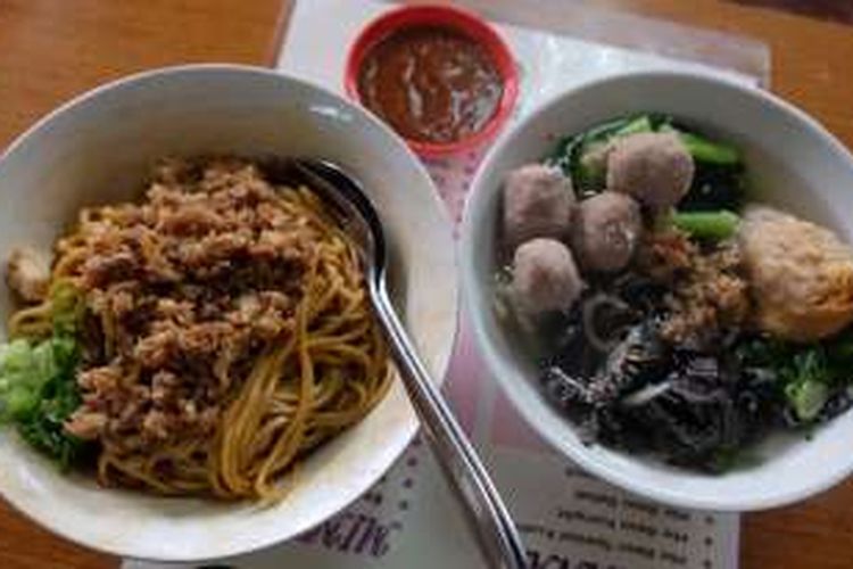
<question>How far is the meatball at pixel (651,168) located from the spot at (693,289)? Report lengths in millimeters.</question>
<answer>Measured point to point, the meatball at pixel (651,168) and the spot at (693,289) are 43 millimeters apart.</answer>
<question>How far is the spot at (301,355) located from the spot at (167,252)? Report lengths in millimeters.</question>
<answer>Measured point to point, the spot at (301,355) and the spot at (167,252) are 56 millimeters apart.</answer>
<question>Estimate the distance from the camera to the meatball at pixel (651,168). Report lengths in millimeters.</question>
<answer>The distance between the lens and the meatball at pixel (651,168) is 597 millimeters.</answer>
